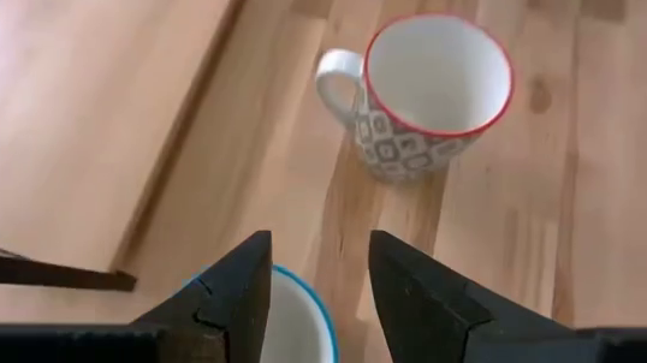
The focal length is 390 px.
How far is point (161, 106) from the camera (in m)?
0.282
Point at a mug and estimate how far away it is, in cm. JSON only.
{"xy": [433, 75], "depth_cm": 25.7}
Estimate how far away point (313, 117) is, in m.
0.328
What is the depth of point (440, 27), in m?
0.232
